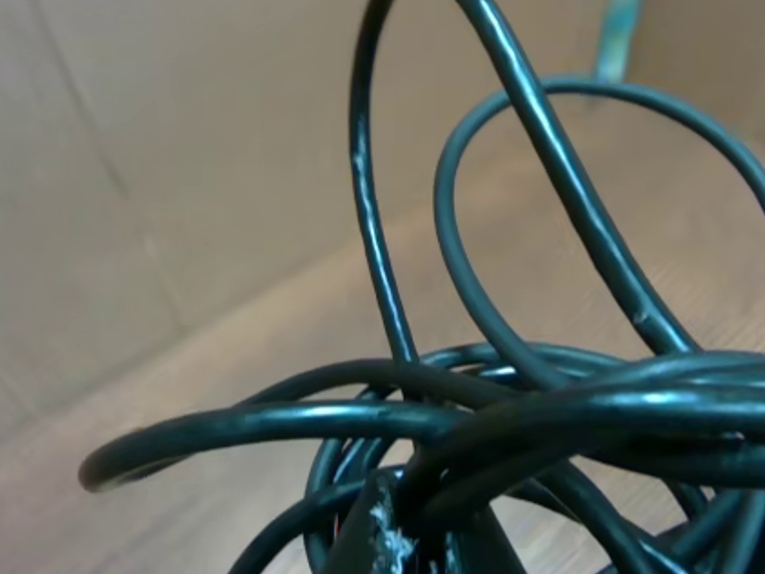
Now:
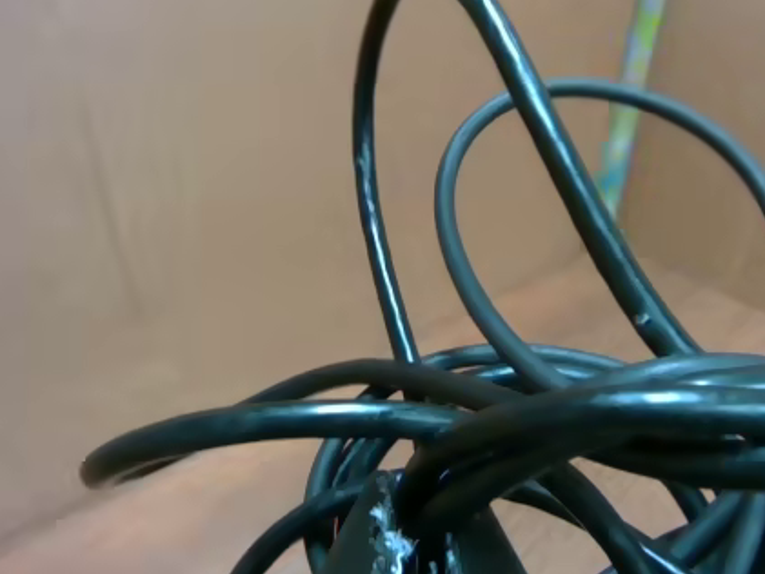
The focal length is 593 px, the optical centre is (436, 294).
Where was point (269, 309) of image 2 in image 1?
[259, 178]
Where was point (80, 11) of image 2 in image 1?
out of view
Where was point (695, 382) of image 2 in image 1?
on the gripper
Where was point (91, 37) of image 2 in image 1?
out of view
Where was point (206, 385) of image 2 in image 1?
[203, 262]
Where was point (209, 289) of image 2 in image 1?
[192, 158]
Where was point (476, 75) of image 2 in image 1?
out of view
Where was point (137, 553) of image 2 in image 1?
hidden
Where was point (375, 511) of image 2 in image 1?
on the gripper
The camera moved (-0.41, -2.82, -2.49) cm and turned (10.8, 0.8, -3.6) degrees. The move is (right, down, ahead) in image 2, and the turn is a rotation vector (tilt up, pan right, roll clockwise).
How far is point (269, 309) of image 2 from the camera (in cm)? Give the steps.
Same point in image 1: (259, 178)
Lens distortion: small
Without the rotation = (259, 178) rotated by (-10.8, -0.8, 3.6) degrees = (258, 280)
Disparity in y = 280 - 309 = -29 px
Pixels from centre = 280 - 294 = -14 px
Depth = (focal length * move down - pixels from centre * move ahead) / disparity = (593 * (-2.82) - (-14) * (-2.49)) / (-29) = (-1672.26 - 34.86) / (-29) = -1707.12 / (-29) = 58.9 cm
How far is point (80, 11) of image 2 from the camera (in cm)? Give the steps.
Same point in image 1: out of view, so can't triangulate
Estimated depth ≈ 37.4 cm
